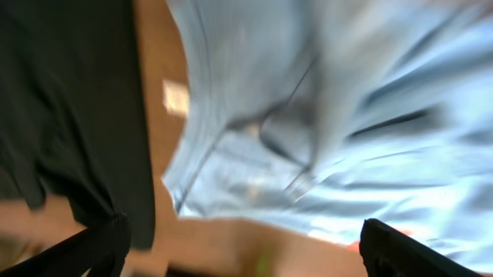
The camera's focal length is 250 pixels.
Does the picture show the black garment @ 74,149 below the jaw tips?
no
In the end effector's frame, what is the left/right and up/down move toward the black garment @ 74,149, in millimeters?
left: 196 mm / down: 62 mm
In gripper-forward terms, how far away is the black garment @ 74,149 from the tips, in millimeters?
approximately 175 mm
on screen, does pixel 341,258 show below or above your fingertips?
below
